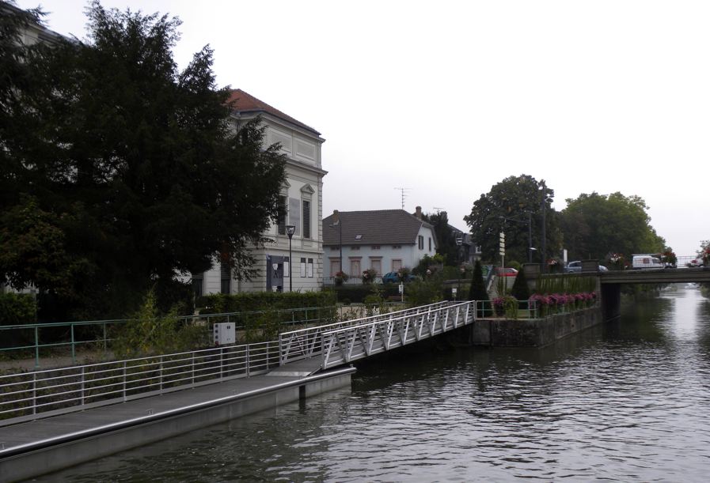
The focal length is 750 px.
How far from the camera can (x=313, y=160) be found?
53.7 m

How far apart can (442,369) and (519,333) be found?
9244 millimetres

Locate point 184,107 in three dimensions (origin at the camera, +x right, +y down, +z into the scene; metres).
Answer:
(-6.06, -4.77, 26.45)

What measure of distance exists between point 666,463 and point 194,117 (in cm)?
1983

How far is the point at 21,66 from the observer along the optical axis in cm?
1948

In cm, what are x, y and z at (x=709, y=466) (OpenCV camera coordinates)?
(635, 402, 1336)

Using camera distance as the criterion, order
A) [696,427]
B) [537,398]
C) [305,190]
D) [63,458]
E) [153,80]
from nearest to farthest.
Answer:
[63,458] < [696,427] < [537,398] < [153,80] < [305,190]

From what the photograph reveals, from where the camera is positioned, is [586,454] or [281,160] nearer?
[586,454]

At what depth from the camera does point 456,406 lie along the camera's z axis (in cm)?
2006

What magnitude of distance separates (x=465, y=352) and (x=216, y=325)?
17.4 meters

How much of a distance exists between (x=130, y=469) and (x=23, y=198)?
12.1 meters

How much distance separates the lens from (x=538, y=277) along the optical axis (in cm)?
4331

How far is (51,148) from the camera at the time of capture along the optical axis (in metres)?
23.7

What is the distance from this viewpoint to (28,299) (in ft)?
74.3

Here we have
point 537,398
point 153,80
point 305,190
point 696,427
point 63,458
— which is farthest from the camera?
point 305,190

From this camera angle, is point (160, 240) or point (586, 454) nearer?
point (586, 454)

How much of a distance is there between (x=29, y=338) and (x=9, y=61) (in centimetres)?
720

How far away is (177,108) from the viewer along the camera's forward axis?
26.5 meters

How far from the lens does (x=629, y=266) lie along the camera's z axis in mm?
64562

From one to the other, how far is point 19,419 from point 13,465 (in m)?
2.24

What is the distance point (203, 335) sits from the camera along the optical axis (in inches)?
859

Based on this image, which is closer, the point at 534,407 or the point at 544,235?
the point at 534,407

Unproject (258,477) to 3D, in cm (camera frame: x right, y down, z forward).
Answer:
(-164, 402, 1266)
